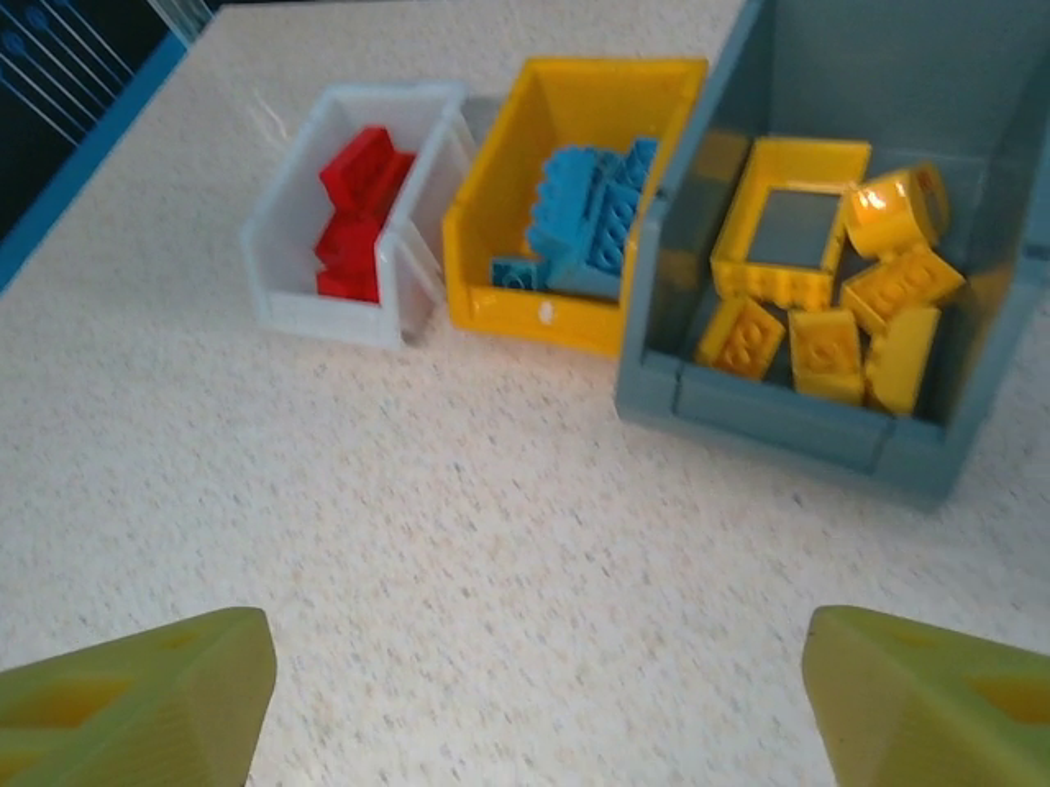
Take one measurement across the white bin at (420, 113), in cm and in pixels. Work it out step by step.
Physical size ≈ 18.8 cm
Edge pixels: (327, 339), (381, 83)
Size in the image = √((381 - 327)² + (339 - 83)²) = 262 px
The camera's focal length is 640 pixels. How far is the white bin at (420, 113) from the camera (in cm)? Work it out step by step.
Distance = focal length × physical size / size in the image = 640 × 18.8 / 262 = 45.9 cm
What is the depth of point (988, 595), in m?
0.285
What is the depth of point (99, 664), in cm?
7.2
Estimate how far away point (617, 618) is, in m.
0.324
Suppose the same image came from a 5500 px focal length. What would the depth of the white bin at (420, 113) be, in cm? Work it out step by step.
Distance = focal length × physical size / size in the image = 5500 × 18.8 / 262 = 394.7 cm
